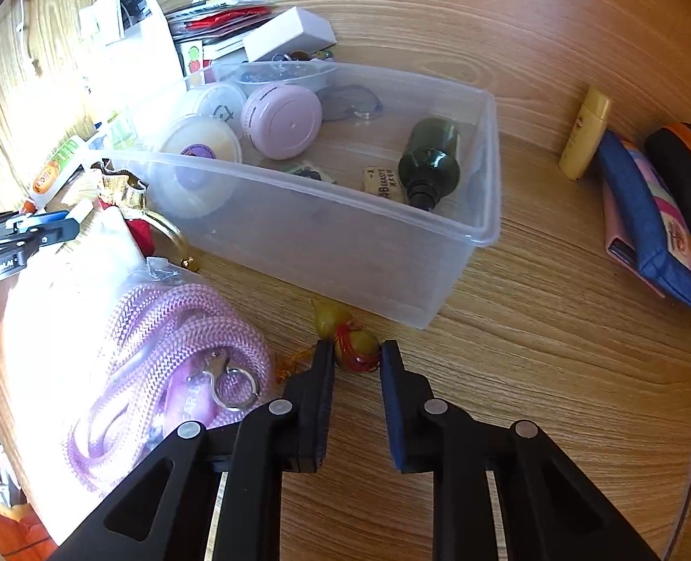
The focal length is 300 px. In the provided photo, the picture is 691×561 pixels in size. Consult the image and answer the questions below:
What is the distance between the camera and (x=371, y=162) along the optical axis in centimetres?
22.5

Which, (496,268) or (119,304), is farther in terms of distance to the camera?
(496,268)

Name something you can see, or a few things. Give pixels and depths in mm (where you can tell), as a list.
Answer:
- dark green bottle (431, 162): 168 mm
- clear plastic bin (349, 241)
- pink round case (281, 121): 188 mm
- little gourd charm (349, 338): 124 mm

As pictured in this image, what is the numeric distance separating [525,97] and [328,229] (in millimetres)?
287

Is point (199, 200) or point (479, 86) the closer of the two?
point (199, 200)

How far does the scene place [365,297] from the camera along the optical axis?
0.139 m

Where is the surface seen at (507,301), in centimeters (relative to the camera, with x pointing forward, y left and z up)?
(15.1, -9.1, -1.2)

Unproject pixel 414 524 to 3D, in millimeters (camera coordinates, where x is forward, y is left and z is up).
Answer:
(90, -27, -100)

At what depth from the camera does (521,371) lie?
0.417ft

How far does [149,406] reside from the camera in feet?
0.288

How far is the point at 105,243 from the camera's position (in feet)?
0.387

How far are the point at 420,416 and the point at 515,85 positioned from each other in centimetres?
32.3

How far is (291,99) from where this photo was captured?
0.180 m

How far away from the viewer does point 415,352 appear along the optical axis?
5.36 inches

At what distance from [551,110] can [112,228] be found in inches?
15.41

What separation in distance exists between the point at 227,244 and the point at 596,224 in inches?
11.44

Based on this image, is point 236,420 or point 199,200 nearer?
point 236,420

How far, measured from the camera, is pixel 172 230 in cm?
14.4
